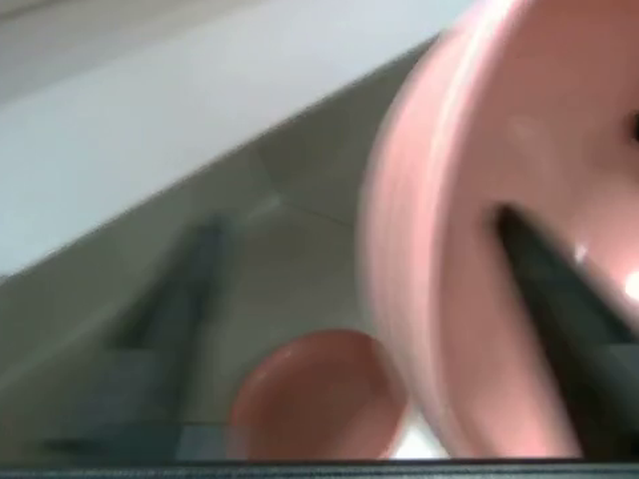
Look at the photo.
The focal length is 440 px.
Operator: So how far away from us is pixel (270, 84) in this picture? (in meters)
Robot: ~0.157 m
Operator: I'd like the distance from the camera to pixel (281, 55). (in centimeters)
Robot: ~15.7 cm
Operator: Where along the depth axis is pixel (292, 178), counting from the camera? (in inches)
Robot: ~25.6 in
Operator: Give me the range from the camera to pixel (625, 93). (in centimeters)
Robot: ~15.4 cm
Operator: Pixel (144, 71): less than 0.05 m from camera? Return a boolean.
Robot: False
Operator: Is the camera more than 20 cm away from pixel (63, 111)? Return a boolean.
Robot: False
